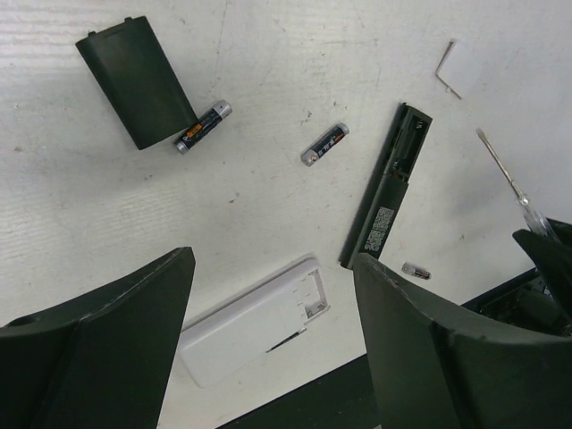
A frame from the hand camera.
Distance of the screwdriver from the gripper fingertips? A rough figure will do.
Distance is 25 centimetres.
